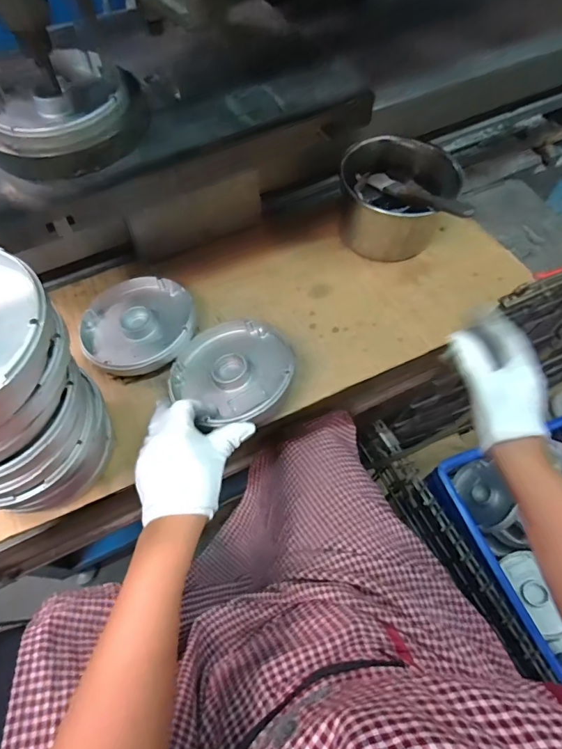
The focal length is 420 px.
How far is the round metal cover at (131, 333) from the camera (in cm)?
51.8
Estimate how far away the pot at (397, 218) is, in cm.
56.4
